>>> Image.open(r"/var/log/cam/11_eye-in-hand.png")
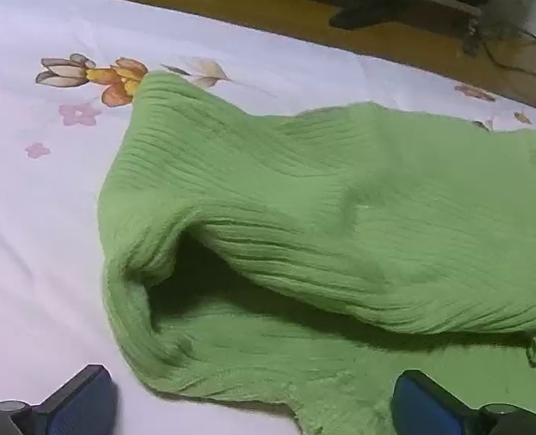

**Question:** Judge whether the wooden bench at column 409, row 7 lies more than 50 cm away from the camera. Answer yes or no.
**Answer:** yes

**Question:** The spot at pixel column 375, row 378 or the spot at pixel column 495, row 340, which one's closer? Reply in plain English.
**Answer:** Between the spot at pixel column 375, row 378 and the spot at pixel column 495, row 340, the nearer to the camera turns out to be the spot at pixel column 375, row 378.

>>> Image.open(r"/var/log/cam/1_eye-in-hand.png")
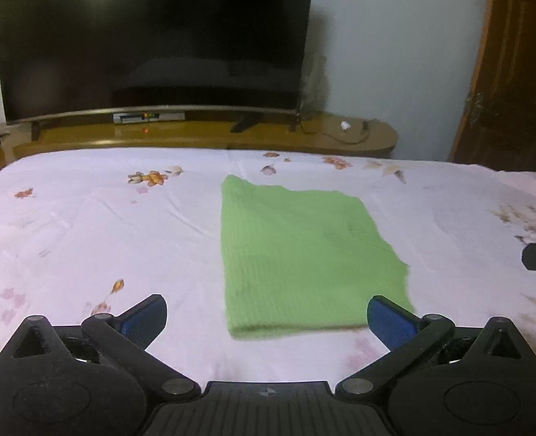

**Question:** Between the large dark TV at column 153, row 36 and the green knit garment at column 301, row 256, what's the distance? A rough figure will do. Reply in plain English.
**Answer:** From the large dark TV at column 153, row 36 to the green knit garment at column 301, row 256 it is 89 cm.

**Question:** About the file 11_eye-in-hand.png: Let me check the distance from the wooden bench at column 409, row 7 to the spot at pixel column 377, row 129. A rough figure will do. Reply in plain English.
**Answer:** The segment joining the wooden bench at column 409, row 7 and the spot at pixel column 377, row 129 has a length of 67 cm.

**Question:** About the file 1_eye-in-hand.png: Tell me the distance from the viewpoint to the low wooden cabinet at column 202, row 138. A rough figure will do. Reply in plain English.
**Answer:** The camera is separated from the low wooden cabinet at column 202, row 138 by 98 cm.

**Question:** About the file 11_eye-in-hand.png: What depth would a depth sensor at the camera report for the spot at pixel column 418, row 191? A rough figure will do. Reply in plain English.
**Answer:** Seen from the camera, the spot at pixel column 418, row 191 lies at a depth of 24 cm.

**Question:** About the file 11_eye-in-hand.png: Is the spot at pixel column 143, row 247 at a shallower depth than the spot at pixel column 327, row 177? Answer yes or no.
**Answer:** yes

